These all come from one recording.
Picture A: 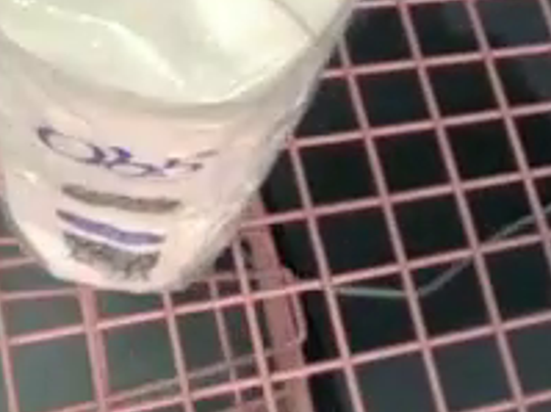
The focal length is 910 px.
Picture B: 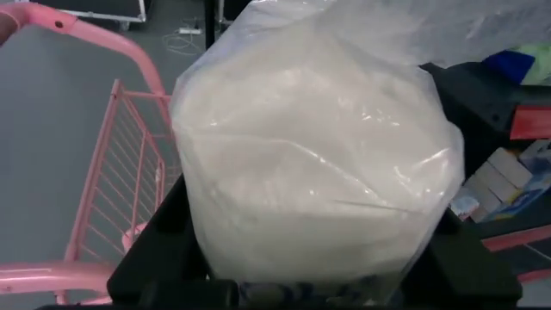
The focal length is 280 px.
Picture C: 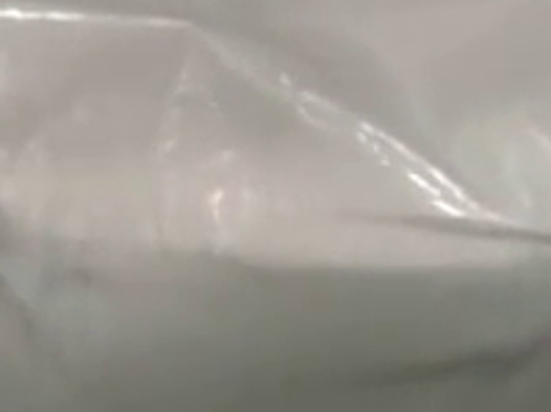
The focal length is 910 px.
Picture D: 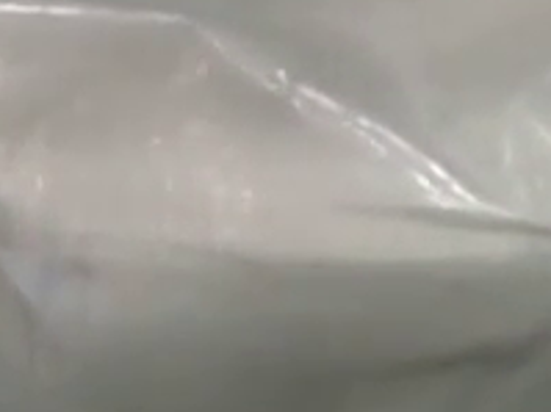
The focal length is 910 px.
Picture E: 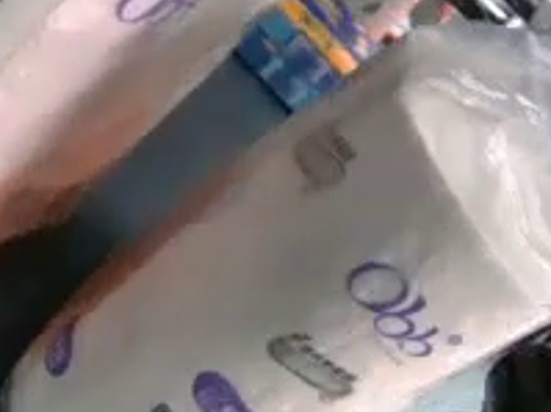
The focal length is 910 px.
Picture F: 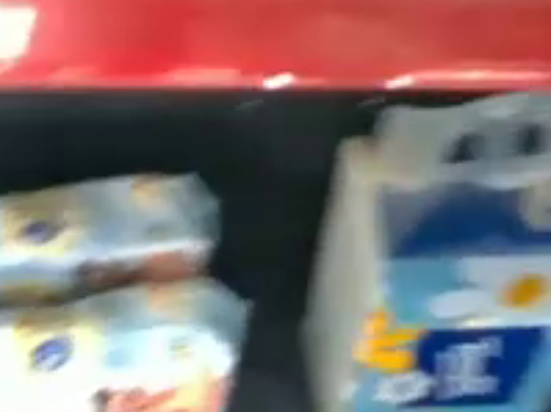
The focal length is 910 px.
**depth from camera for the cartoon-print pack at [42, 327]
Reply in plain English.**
Along the camera's viewing axis, the cartoon-print pack at [42, 327] is 54.2 cm out.

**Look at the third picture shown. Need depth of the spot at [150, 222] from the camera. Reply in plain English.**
The camera sees the spot at [150, 222] at a depth of 6.8 cm.

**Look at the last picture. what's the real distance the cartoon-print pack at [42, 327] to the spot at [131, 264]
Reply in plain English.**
The straight-line distance between the cartoon-print pack at [42, 327] and the spot at [131, 264] is 8.1 cm.

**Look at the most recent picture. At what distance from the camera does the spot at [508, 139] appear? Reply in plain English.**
Seen from the camera, the spot at [508, 139] lies at a depth of 51.0 cm.

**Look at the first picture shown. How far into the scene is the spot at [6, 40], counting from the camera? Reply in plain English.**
The spot at [6, 40] appears at a camera distance of 13.1 cm.

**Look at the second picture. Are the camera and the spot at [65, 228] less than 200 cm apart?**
yes

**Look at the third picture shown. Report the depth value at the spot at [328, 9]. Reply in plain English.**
Seen from the camera, the spot at [328, 9] lies at a depth of 7.4 cm.

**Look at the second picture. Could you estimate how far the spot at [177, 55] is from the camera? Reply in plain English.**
The camera sees the spot at [177, 55] at a depth of 205.7 cm.

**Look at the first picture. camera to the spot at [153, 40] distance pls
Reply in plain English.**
The camera depth at the spot at [153, 40] is 13.4 cm.

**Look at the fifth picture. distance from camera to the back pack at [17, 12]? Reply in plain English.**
The image puts the back pack at [17, 12] at a depth of 22.2 cm.

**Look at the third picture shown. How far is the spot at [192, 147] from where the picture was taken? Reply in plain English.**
The z-distance from the camera to the spot at [192, 147] is 7.0 cm.

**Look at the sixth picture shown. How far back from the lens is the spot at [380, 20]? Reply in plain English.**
The z-distance from the camera to the spot at [380, 20] is 28.3 cm.

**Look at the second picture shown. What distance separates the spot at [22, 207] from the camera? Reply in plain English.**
Along the camera's viewing axis, the spot at [22, 207] is 109.7 cm out.

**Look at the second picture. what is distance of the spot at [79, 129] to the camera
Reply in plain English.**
From the lens, the spot at [79, 129] is about 139.4 cm away.

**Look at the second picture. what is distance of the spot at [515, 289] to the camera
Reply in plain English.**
The z-distance from the camera to the spot at [515, 289] is 7.0 cm.

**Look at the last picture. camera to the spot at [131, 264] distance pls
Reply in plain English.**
The camera depth at the spot at [131, 264] is 59.9 cm.

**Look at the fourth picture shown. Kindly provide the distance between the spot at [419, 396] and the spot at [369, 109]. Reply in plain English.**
The estimated distance from the spot at [369, 109] to the spot at [419, 396] is 2.3 cm.

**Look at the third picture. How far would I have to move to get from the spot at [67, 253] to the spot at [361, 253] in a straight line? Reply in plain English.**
The real-world distance between the spot at [67, 253] and the spot at [361, 253] is approximately 2.2 cm.

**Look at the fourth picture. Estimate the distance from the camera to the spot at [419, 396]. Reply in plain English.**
The z-distance from the camera to the spot at [419, 396] is 7.4 cm.

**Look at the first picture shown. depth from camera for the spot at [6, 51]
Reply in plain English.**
In camera coordinates, the spot at [6, 51] has a depth of 13.5 cm.

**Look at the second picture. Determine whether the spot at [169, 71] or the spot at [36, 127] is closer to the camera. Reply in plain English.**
For the spot at [169, 71] versus the spot at [36, 127], closer to the camera is the spot at [36, 127].

